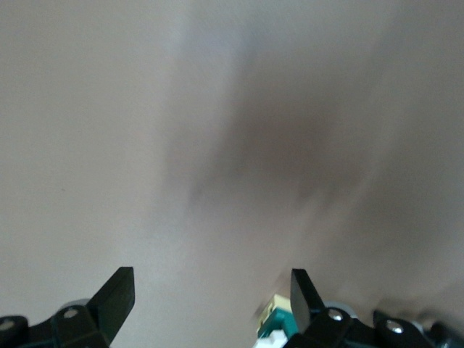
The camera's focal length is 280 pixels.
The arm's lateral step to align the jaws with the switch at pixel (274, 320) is 0.051 m right.
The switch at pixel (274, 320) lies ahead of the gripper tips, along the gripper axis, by 0.096 m.
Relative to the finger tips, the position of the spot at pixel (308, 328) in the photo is lower.
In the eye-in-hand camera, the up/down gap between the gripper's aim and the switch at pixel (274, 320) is 0.093 m down.
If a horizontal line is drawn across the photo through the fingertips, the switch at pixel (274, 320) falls below it.
